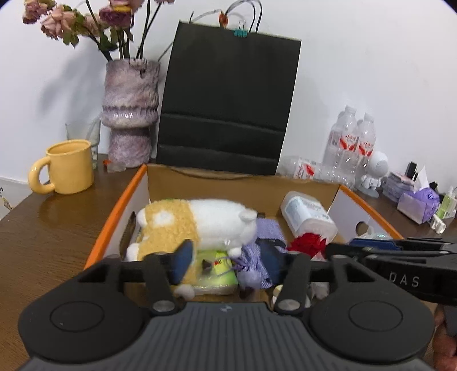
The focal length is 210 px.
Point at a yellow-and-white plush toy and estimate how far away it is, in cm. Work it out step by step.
Position in the image: (214, 224)
Opposite edges: (141, 230), (256, 229)
Apparent size = √((256 - 141)² + (230 - 229)²) = 115 px
Physical size ≈ 11.3 cm
Distance = focal length · physical size / apparent size = 210 · 11.3 / 115 = 20.6 cm
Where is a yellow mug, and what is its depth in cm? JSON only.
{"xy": [68, 159], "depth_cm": 28.5}
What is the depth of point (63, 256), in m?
0.19
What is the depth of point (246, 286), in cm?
19.4
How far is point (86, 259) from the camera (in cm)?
20.0
